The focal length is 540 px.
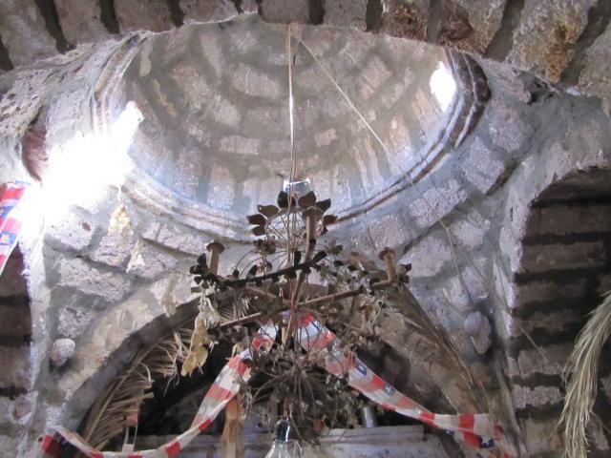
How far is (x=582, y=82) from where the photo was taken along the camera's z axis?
5.69 ft

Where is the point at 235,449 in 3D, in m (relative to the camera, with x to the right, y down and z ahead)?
(-0.39, 1.24, 3.03)

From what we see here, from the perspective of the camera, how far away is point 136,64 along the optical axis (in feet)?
11.9

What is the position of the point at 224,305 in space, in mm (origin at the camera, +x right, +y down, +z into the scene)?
(-493, 470, 3309)

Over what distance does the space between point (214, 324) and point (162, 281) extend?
3.63 feet

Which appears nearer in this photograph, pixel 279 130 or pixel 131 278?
pixel 131 278

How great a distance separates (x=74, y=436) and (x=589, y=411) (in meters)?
2.43

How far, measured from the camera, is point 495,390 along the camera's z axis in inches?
109

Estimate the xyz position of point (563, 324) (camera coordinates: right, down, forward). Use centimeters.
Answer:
(125, 47, 263)

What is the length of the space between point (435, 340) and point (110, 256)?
1.97 metres

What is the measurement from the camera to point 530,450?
2529 mm

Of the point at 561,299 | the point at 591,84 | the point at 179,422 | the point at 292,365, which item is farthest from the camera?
the point at 179,422

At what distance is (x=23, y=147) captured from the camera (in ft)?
8.16

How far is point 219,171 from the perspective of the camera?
4016 mm

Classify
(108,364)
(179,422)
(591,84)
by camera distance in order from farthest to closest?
(179,422), (108,364), (591,84)

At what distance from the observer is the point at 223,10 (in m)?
1.69

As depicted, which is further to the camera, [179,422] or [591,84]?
[179,422]

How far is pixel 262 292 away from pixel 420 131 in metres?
1.92

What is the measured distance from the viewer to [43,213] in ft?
9.21

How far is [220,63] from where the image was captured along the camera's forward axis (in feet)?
13.5

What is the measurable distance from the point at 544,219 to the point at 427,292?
2.87 feet

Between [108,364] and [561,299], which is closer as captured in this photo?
[561,299]

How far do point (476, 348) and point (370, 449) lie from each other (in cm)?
99
